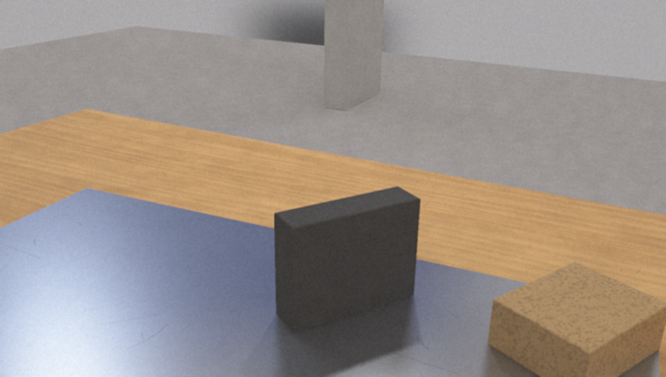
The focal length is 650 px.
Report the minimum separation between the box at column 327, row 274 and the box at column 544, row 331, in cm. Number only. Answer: 7.8
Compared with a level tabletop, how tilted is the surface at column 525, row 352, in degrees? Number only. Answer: 90
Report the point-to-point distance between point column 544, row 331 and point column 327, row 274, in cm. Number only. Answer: 15.2
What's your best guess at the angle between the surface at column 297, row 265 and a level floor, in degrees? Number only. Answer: 90
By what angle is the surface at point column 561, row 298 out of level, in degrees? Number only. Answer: 0
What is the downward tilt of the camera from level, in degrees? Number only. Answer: 22
